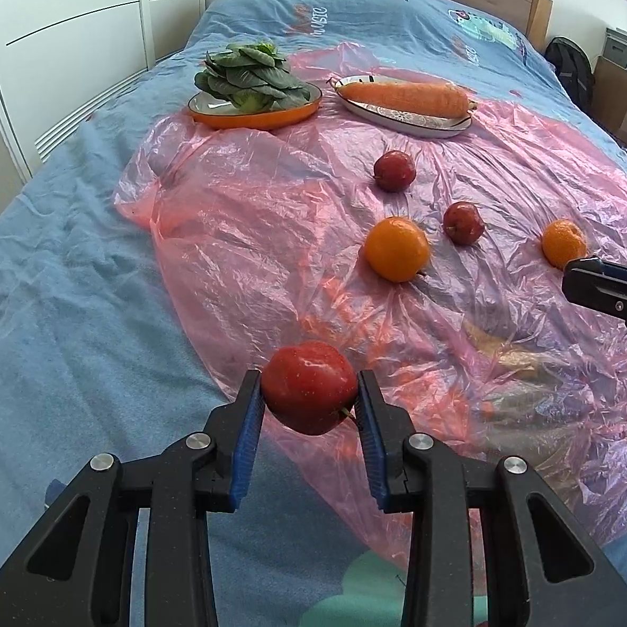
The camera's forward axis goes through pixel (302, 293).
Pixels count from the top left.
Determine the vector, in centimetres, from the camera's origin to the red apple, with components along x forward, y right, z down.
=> [10.2, 0.1, 2.9]
